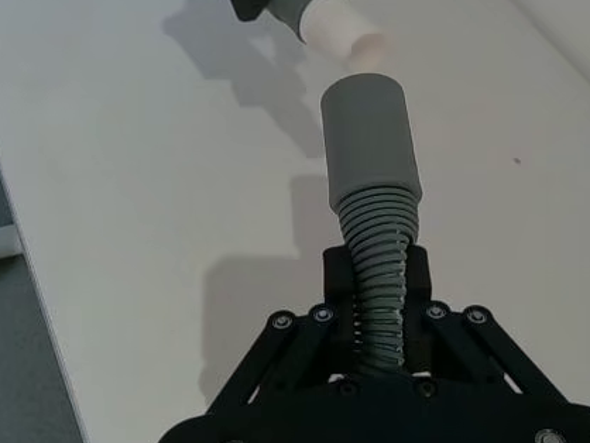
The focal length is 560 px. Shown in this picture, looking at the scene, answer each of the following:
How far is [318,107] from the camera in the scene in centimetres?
34.0

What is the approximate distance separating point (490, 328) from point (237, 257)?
15.1 cm

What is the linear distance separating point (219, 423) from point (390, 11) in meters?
0.388

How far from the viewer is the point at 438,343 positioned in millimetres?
141

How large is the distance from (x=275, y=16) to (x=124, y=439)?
0.556ft

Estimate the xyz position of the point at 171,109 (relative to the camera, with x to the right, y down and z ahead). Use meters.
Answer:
(-0.068, -0.062, 0.312)

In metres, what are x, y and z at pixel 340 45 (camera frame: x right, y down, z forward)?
(0.016, -0.063, 0.194)

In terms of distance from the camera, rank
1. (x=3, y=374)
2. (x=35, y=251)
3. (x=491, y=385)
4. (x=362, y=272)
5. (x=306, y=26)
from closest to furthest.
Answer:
(x=491, y=385), (x=362, y=272), (x=306, y=26), (x=35, y=251), (x=3, y=374)

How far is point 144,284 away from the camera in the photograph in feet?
0.829

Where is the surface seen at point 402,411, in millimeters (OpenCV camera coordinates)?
(22, 38, 110)

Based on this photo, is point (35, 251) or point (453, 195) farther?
point (453, 195)

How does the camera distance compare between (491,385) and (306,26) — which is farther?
(306,26)

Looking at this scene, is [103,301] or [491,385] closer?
[491,385]

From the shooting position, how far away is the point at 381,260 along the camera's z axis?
15.7 cm

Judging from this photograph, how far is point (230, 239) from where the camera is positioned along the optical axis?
274 millimetres

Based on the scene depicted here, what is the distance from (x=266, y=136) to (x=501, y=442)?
0.785ft

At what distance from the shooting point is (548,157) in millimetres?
361

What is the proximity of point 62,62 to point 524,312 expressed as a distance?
0.284 meters

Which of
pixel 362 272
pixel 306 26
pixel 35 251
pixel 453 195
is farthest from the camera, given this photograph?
pixel 453 195

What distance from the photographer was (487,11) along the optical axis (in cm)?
47.0

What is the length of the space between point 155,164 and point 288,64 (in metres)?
0.119

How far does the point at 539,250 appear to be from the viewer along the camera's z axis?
0.305 meters

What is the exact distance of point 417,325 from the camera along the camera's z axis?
14.6 centimetres
